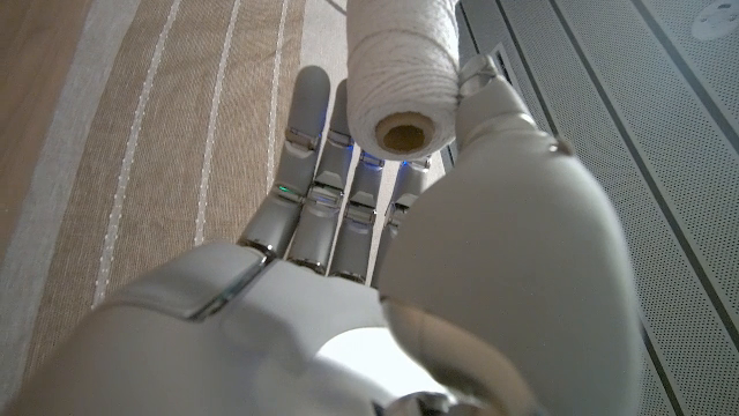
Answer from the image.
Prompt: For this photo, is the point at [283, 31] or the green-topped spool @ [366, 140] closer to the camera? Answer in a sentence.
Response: There isn't a green-topped spool in this view.

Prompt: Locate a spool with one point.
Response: [403, 68]

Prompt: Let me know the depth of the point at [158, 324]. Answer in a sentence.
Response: From where the picture was taken, the point at [158, 324] is about 0.050 metres away.

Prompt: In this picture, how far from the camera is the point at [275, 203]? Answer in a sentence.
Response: The z-distance from the camera to the point at [275, 203] is 0.103 metres.

